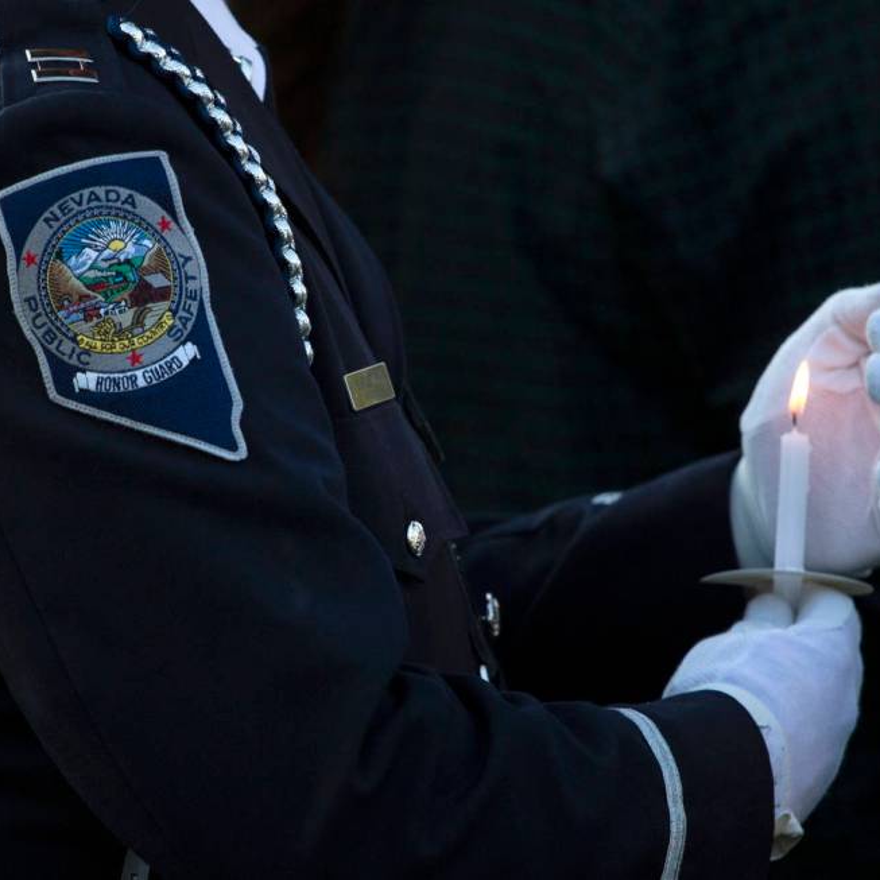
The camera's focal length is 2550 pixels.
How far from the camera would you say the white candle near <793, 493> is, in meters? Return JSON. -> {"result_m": 1.051}
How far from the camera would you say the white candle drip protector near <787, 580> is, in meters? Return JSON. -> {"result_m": 1.064}
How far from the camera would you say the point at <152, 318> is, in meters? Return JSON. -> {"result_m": 0.858}
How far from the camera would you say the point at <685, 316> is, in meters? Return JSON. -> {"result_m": 1.520}
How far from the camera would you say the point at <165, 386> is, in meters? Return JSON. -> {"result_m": 0.856}
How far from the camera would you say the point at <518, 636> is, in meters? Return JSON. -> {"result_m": 1.239}
